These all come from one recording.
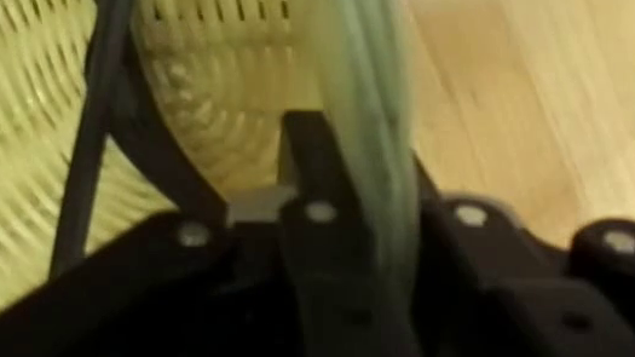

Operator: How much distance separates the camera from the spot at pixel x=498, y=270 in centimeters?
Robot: 11.7 cm.
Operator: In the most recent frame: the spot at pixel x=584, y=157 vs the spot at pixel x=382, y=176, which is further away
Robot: The spot at pixel x=584, y=157.
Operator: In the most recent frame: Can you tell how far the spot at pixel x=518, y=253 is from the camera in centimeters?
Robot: 12.4 cm.
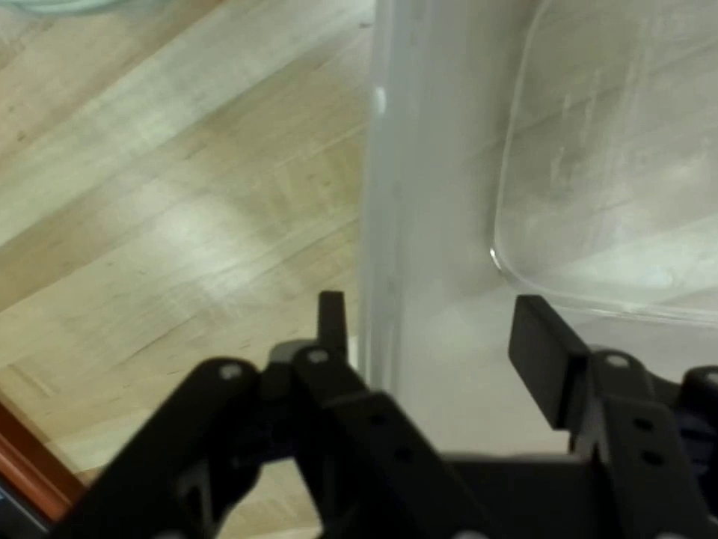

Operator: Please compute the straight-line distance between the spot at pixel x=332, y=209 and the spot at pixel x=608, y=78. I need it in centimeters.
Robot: 9.9 cm.
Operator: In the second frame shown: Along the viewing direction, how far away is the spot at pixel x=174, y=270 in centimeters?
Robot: 23.2 cm.
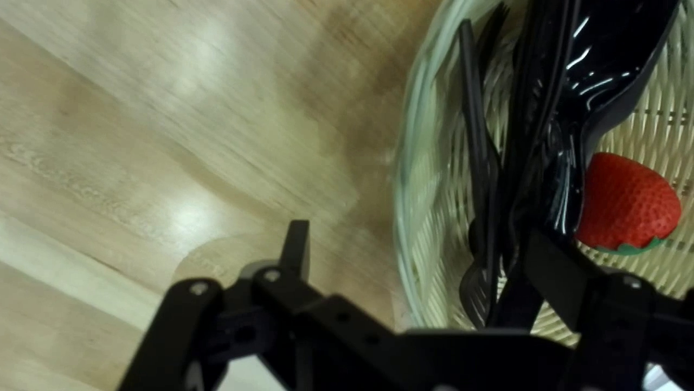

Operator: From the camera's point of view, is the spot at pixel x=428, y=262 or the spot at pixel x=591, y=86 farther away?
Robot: The spot at pixel x=428, y=262.
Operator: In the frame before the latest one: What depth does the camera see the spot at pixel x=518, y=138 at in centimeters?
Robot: 18.1 cm.
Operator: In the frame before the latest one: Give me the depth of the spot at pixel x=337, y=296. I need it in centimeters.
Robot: 15.7 cm.
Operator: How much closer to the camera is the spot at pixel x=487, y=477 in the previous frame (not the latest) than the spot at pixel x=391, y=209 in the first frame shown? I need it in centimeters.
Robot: 4.1 cm.
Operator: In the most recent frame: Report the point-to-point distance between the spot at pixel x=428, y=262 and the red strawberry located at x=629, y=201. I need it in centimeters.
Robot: 9.5 cm.
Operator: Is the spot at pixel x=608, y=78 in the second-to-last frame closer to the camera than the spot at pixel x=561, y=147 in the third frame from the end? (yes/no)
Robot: Yes.
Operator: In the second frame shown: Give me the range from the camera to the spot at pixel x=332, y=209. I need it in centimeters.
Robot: 20.5 cm.
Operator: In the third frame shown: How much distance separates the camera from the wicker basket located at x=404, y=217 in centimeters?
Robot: 16.8 cm.
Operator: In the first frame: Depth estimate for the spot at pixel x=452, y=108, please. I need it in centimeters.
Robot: 29.6 cm.
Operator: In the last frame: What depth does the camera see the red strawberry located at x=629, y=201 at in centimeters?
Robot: 17.5 cm.
